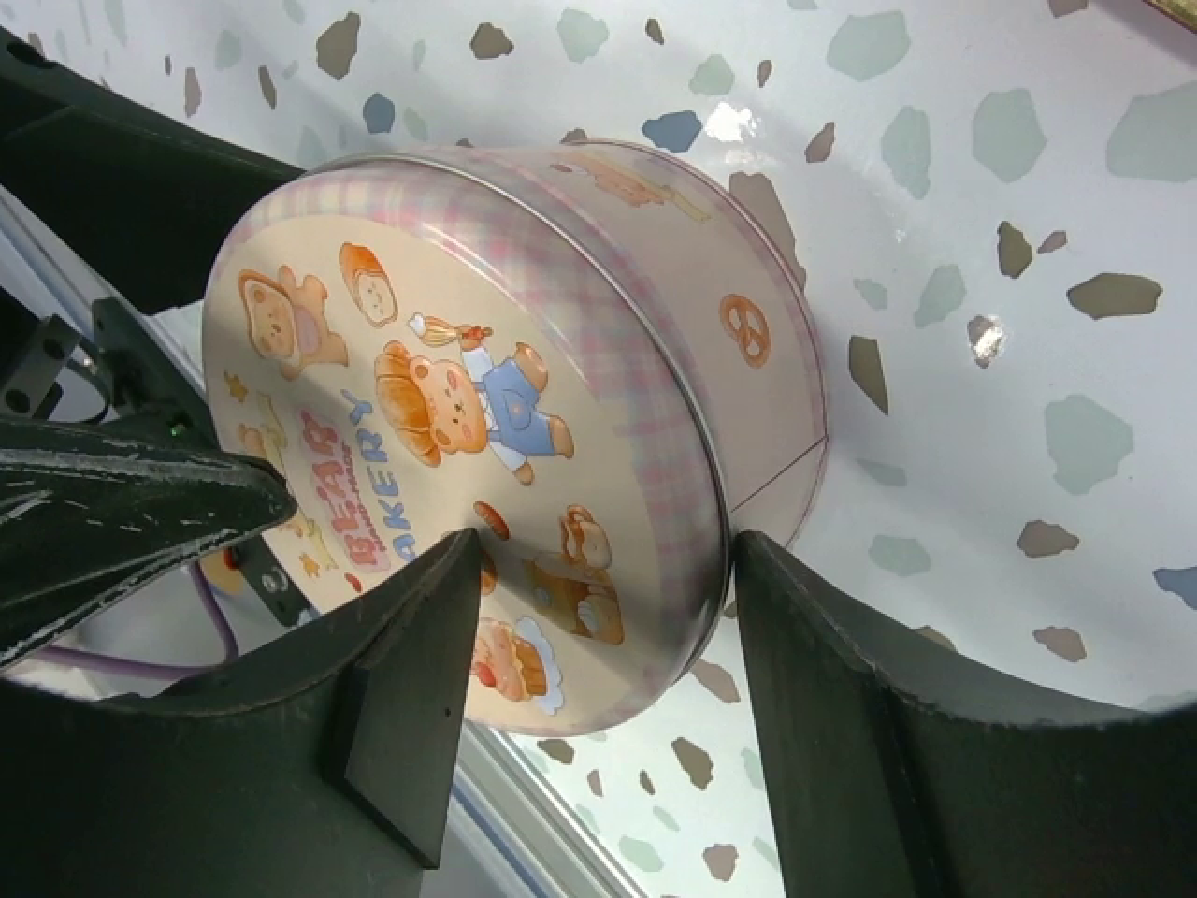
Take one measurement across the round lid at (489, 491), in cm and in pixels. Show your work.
True size ≈ 12.0 cm
Endpoints: (299, 182), (628, 715)
Apparent size = sqrt((628 - 299)^2 + (715 - 182)^2) = 626 px
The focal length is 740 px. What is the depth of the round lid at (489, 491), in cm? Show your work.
Depth = focal length * true size / apparent size = 740 * 12.0 / 626 = 14.2 cm
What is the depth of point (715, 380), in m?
0.13
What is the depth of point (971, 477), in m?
0.16
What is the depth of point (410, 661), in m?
0.10
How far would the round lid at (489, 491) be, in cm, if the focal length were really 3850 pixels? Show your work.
Depth = focal length * true size / apparent size = 3850 * 12.0 / 626 = 73.8 cm
